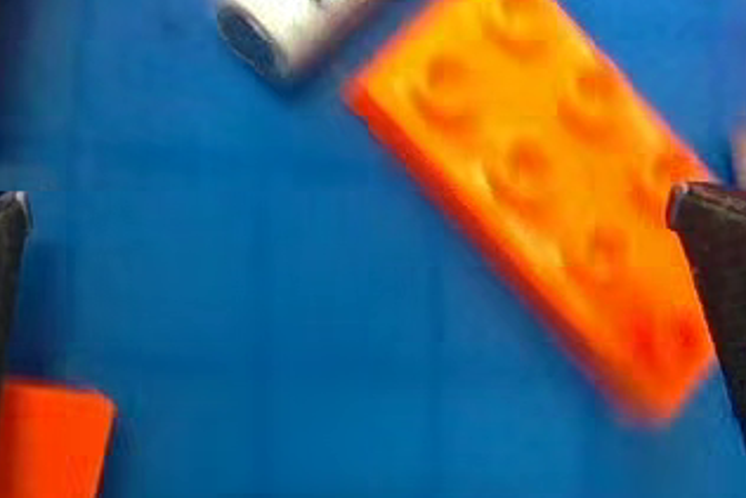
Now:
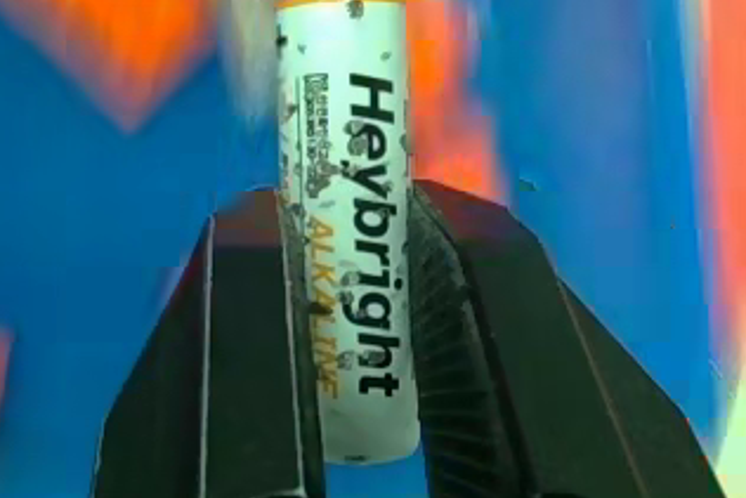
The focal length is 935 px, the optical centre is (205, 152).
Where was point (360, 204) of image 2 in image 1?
out of view
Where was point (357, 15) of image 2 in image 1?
out of view
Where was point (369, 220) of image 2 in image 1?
out of view
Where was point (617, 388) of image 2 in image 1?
on the gripper
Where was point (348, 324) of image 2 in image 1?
out of view
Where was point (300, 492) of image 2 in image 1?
on the gripper
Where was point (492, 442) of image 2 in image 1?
on the gripper
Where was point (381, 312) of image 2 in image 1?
out of view
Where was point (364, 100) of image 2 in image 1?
out of view
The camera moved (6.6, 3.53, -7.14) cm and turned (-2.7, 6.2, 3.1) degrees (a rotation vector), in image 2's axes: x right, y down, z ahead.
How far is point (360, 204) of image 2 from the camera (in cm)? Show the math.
In image 1: out of view, so can't triangulate
Depth by eye ~ 9.0 cm
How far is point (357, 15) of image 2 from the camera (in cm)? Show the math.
In image 1: out of view, so can't triangulate
Depth by eye ~ 9.3 cm
